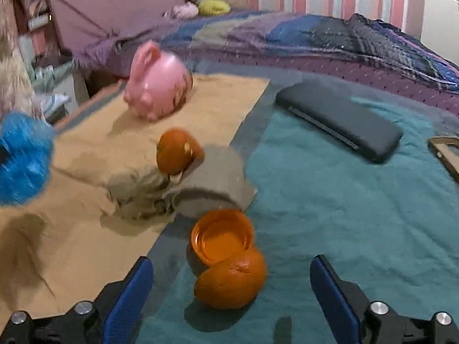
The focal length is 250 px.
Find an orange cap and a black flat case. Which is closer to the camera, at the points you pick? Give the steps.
Orange cap: pixel (223, 236), depth ~ 16.6 cm
Black flat case: pixel (342, 124), depth ~ 24.5 cm
Compare the depths: 16.6 < 24.5
Closer to the camera: orange cap
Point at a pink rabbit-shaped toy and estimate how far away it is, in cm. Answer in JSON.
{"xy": [157, 83], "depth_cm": 26.4}
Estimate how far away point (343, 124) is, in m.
0.245
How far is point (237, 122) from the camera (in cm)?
27.5
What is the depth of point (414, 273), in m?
0.131
